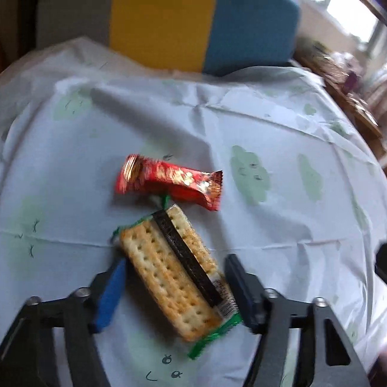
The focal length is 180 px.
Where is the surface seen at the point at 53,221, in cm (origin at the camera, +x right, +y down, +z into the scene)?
(-11.0, 2.0, 11.2)

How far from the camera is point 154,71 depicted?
0.569 metres

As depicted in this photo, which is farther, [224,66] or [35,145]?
[224,66]

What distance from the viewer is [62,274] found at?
9.7 cm

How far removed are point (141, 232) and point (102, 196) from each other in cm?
5.0

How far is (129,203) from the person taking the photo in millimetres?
135

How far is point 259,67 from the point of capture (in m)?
0.571

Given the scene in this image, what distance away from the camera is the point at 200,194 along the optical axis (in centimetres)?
13.8

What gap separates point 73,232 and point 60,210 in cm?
2.3

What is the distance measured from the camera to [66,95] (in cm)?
16.3

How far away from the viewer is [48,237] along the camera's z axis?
0.347 ft

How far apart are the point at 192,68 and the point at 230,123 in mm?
588

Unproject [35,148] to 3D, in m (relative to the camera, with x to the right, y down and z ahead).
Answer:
(-0.155, -0.050, 0.129)

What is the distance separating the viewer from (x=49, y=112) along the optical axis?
0.145 m

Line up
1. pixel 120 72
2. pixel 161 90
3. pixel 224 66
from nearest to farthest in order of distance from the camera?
pixel 161 90 → pixel 120 72 → pixel 224 66

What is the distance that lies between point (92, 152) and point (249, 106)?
0.214 metres

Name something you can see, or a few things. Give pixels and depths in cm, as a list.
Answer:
- cracker pack (174, 273): 10.5 cm
- red candy bar (169, 181): 13.4 cm

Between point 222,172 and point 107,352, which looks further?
point 222,172
